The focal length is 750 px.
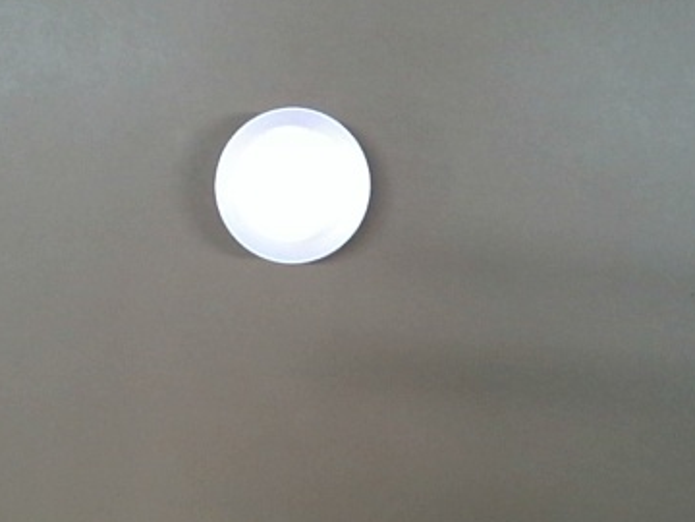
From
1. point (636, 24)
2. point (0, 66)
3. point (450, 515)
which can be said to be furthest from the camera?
point (450, 515)

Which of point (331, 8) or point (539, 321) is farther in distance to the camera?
point (539, 321)

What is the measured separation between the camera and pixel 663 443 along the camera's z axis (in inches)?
27.11

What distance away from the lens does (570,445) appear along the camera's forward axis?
0.681 metres

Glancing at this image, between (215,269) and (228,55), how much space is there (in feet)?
0.573

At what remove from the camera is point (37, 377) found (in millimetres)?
622

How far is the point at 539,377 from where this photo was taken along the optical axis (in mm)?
668

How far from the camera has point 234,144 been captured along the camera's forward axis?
0.592 metres

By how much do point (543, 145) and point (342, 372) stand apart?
0.251 meters

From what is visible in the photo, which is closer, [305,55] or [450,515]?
[305,55]

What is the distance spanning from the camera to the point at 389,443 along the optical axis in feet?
2.179

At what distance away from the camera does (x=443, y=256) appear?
64.3 centimetres

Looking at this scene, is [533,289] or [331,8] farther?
[533,289]

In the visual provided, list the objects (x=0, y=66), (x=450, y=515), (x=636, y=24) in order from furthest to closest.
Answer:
(x=450, y=515) > (x=636, y=24) > (x=0, y=66)

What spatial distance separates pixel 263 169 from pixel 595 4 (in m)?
0.293

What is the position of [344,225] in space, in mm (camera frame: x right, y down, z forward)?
(-4, -28, 603)

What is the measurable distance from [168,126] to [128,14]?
0.092 m

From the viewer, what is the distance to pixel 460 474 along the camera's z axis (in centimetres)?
67.5

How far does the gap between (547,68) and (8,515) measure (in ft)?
1.979

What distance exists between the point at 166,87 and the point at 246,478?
0.343 metres

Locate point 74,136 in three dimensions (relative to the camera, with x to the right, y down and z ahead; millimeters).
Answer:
(-224, -102, 595)

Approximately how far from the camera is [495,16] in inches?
24.26

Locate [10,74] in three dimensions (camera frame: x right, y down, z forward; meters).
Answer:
(-0.272, -0.151, 0.582)
